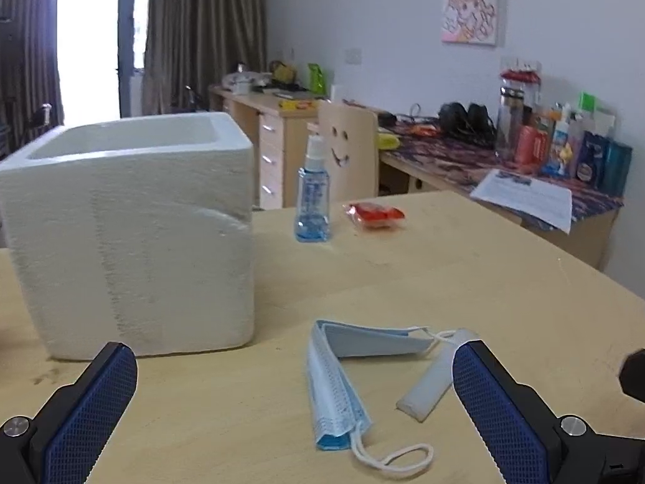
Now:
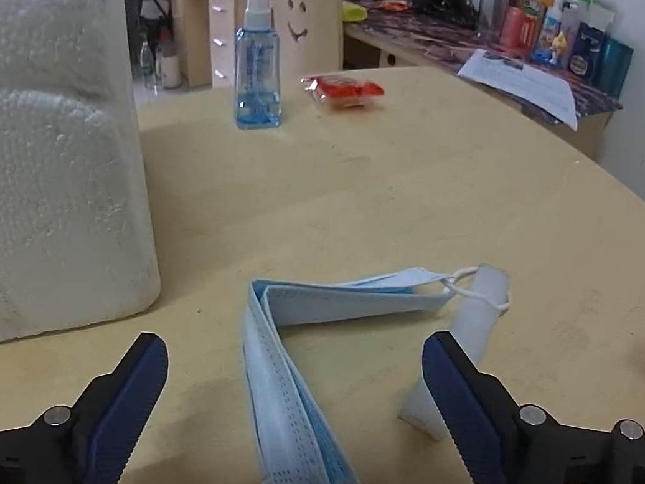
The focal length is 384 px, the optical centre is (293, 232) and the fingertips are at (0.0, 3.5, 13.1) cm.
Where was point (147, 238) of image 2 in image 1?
[251, 299]
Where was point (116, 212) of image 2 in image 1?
[241, 279]
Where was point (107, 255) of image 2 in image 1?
[230, 304]
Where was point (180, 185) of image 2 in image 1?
[262, 275]
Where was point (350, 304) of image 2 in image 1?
[373, 341]
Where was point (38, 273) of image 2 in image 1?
[185, 310]
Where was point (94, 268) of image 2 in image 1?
[220, 311]
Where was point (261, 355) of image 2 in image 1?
[318, 360]
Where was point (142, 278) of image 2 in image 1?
[246, 322]
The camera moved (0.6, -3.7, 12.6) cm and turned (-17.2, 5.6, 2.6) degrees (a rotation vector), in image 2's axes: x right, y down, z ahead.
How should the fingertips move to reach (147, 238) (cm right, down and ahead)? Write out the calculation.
Same point in image 1: (251, 299)
Lens distortion: too large to triangulate
Estimated depth ~ 16.3 cm
Right of the camera ~ -6.5 cm
Down from the camera ~ 0.3 cm
From the fingertips = (right, down, depth) - fingertips = (-6.5, 0.3, 16.3) - (0.0, 3.5, 13.1) = (-6.5, -3.2, 3.2) cm
Between the fingers? no
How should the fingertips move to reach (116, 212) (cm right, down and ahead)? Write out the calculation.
Same point in image 1: (241, 279)
Lens distortion: too large to triangulate
Estimated depth ~ 13.6 cm
Right of the camera ~ -6.8 cm
Down from the camera ~ -0.8 cm
From the fingertips = (right, down, depth) - fingertips = (-6.8, -0.8, 13.6) - (0.0, 3.5, 13.1) = (-6.8, -4.3, 0.5) cm
Between the fingers? no
